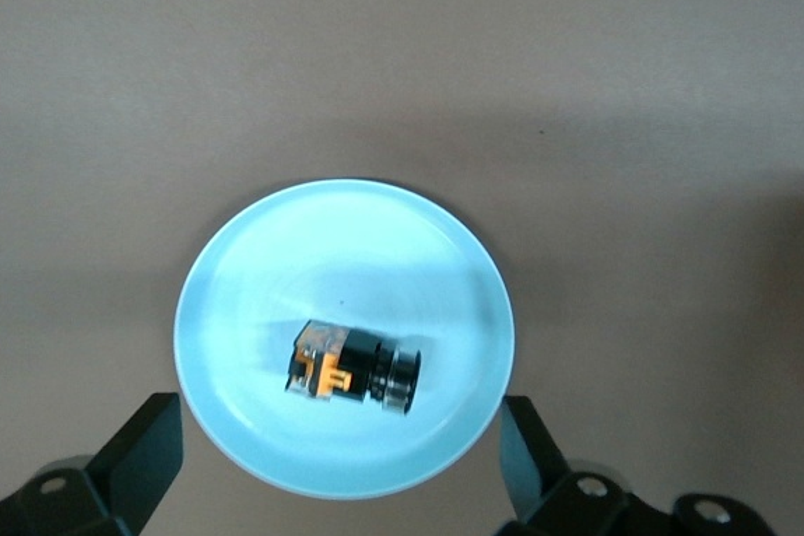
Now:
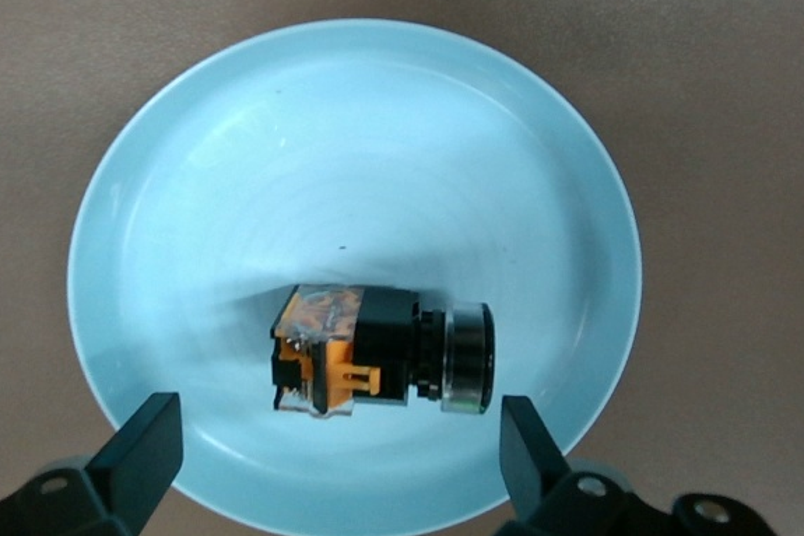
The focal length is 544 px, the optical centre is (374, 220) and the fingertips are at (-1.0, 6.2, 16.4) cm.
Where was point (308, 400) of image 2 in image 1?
[306, 387]
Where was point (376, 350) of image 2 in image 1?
[351, 364]
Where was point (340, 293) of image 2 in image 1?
[335, 329]
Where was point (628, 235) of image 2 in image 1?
[508, 323]
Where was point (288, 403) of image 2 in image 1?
[294, 387]
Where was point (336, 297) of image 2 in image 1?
[332, 331]
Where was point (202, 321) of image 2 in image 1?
[247, 331]
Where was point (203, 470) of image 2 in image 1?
[229, 426]
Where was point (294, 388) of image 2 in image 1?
[300, 377]
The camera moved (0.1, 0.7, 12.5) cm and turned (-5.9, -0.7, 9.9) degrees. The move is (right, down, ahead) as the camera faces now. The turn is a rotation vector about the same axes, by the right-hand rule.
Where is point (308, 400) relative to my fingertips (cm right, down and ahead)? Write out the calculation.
In image 1: (306, 387)
Lens distortion: small
Without the rotation = (306, 387) rotated by (5.9, 0.7, -9.9) degrees = (339, 336)
Disparity in y = 336 - 400 = -64 px
Pixels from centre = 336 - 220 = 116 px
Depth = (focal length * move down - pixels from centre * move ahead) / disparity = (544 * 0.7 - 116 * 12.5) / (-64) = (380.8 - 1450) / (-64) = -1069.2 / (-64) = 16.7 cm
Right of the camera = (x - centre x) * depth / focal length = (308 - 374) * 16.7 / 544 = -2.0 cm
Down from the camera = (y - centre y) * depth / focal length = (400 - 220) * 16.7 / 544 = 5.5 cm
From the fingertips = (right, down, depth) - fingertips = (-2.0, 5.5, 16.7) - (-1.0, 6.2, 16.4) = (-1.0, -0.7, 0.3) cm
If I closed now, would that point be between the fingertips? yes
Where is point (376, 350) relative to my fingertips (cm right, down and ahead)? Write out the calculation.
In image 1: (351, 364)
Lens distortion: small
Without the rotation = (351, 364) rotated by (5.9, 0.7, -9.9) degrees = (378, 307)
Disparity in y = 307 - 350 = -43 px
Pixels from centre = 307 - 220 = 87 px
Depth = (focal length * move down - pixels from centre * move ahead) / disparity = (544 * 0.7 - 87 * 12.5) / (-43) = (380.8 - 1087.5) / (-43) = -706.7 / (-43) = 16.4 cm
Right of the camera = (x - centre x) * depth / focal length = (376 - 374) * 16.4 / 544 = 0.1 cm
Down from the camera = (y - centre y) * depth / focal length = (350 - 220) * 16.4 / 544 = 3.9 cm
From the fingertips = (right, down, depth) - fingertips = (0.1, 3.9, 16.4) - (-1.0, 6.2, 16.4) = (1.1, -2.3, 0.0) cm
If I closed now, would that point be between the fingertips? no
